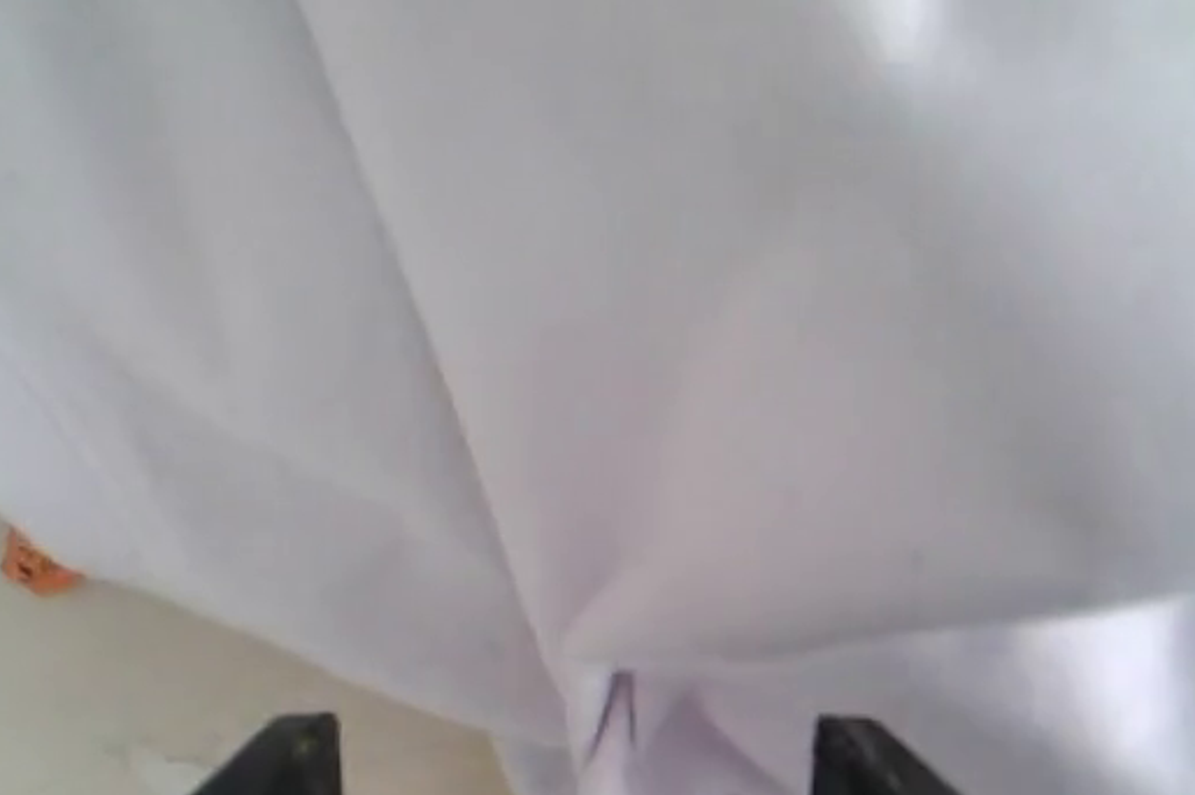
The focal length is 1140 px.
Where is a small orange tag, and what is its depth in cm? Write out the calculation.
Location: (38, 566)
Edge pixels: (5, 548), (68, 592)
Apparent size = √((68 - 5)² + (592 - 548)²) = 77 px
Real size ≈ 1.6 cm
Distance = focal length × real size / apparent size = 1140 × 1.6 / 77 = 23.7 cm
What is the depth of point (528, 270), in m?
0.207
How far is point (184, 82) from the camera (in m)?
0.197
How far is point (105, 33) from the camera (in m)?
0.195
